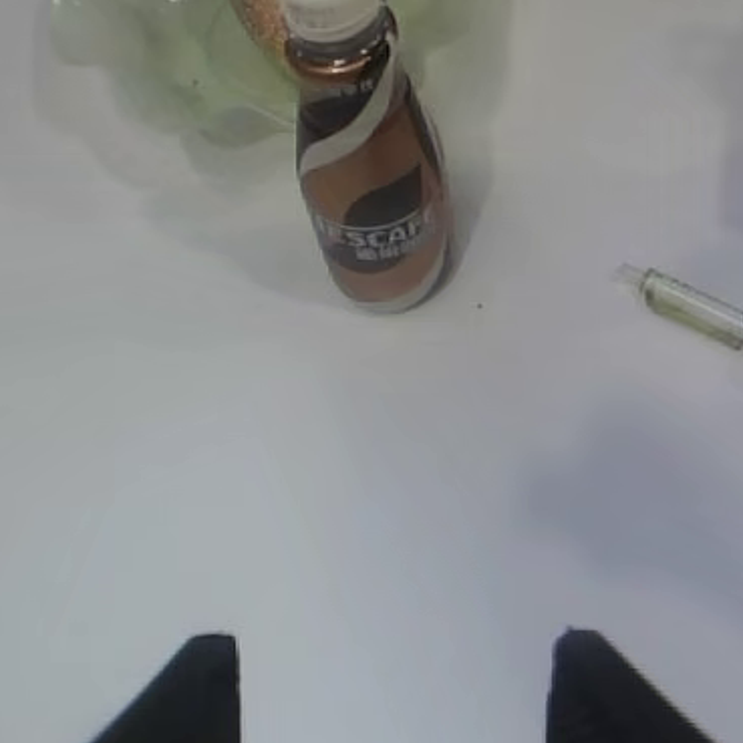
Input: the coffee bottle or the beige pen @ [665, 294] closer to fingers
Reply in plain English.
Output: The coffee bottle sits closer.
